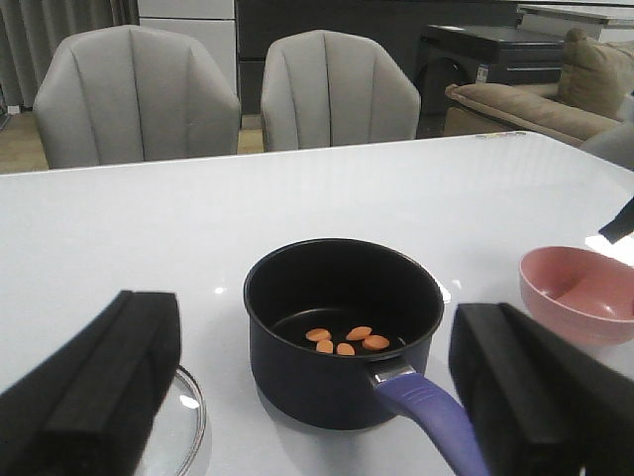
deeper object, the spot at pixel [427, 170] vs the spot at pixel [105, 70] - the spot at pixel [105, 70]
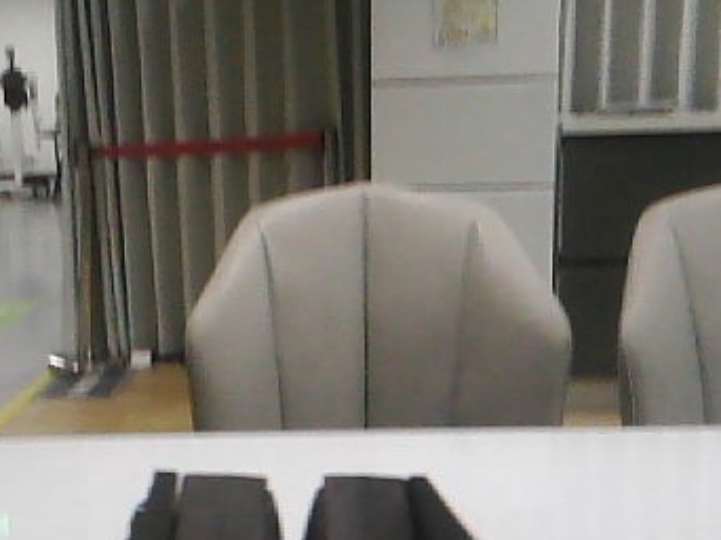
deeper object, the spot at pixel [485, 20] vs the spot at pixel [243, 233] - the spot at pixel [485, 20]
